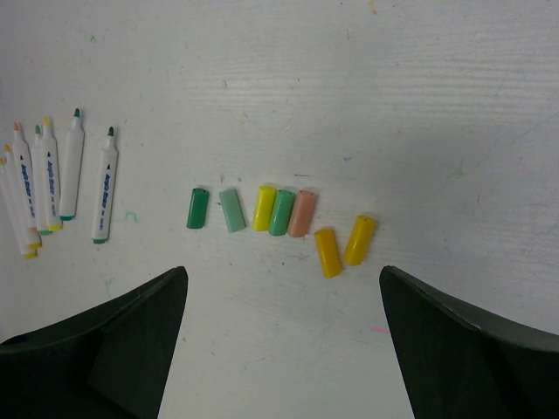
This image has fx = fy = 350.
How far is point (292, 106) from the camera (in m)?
0.219
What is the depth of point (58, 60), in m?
0.296
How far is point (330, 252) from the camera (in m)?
0.225
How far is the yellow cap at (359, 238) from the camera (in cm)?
22.4
